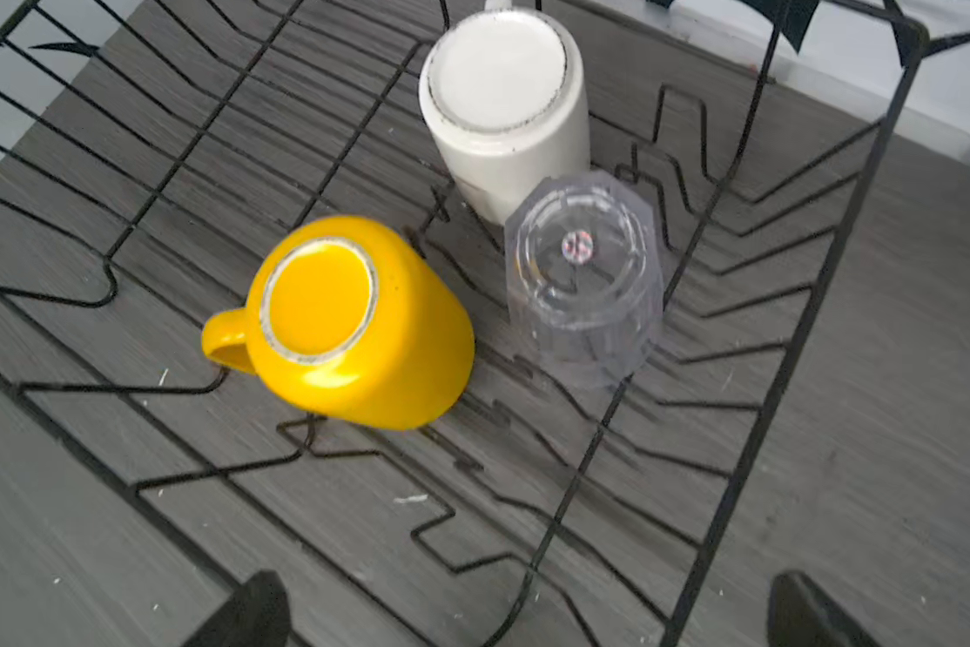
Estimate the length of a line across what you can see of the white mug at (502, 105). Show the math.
Physical size ≈ 7.8 cm
Edges: (438, 146), (580, 57)
Apparent size = √((580 - 438)² + (146 - 57)²) = 168 px
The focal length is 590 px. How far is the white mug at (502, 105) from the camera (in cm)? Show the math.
Depth = focal length × physical size / apparent size = 590 × 7.8 / 168 = 27.4 cm
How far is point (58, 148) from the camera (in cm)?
44.1
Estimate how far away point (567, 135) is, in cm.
28.0
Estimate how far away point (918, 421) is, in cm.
31.1
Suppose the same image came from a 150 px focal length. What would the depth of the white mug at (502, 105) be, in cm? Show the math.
Depth = focal length × physical size / apparent size = 150 × 7.8 / 168 = 7.0 cm
